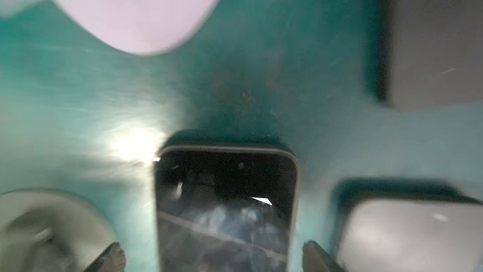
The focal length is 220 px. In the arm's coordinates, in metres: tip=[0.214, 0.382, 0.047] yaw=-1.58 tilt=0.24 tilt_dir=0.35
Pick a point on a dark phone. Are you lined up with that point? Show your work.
Dark phone: at (225, 228)
Going straight down, the gripper lands at: (213, 211)
Gap right in the picture ≈ 0.006 m
Gap up in the picture ≈ -0.011 m
Picture right, in the arm's axes = (cos(yaw), sin(yaw)) = (cos(-1.58), sin(-1.58)) = (-0.009, -1.000)
Picture up, in the arm's axes = (-sin(yaw), cos(yaw)) = (1.000, -0.009)
Move = gap right · picture right + gap up · picture up = 0.006 · (-0.009, -1.000) + (-0.011) · (1.000, -0.009) = (-0.011, -0.006) m
Target = tip + move = (0.214, 0.382) + (-0.011, -0.006) = (0.203, 0.376) m
Distance to move = √((-0.011)² + (-0.006)²) = 0.013 m
Lined up (within 0.02 m)? 0.013 < 0.02, so yes
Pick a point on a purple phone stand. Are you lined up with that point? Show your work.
Purple phone stand: at (139, 15)
Going straight down, the gripper lands at: (213, 211)
Gap right in the picture ≈ -0.035 m
Gap up in the picture ≈ 0.095 m
Picture right, in the arm's axes = (cos(yaw), sin(yaw)) = (cos(-1.58), sin(-1.58)) = (-0.009, -1.000)
Picture up, in the arm's axes = (-sin(yaw), cos(yaw)) = (1.000, -0.009)
Move = gap right · picture right + gap up · picture up = -0.035 · (-0.009, -1.000) + 0.095 · (1.000, -0.009) = (0.095, 0.034) m
Target = tip + move = (0.214, 0.382) + (0.095, 0.034) = (0.309, 0.416) m
Distance to move = √(0.095² + 0.034²) = 0.101 m
Lined up (within 0.02 m)? 0.101 ≥ 0.02, so no
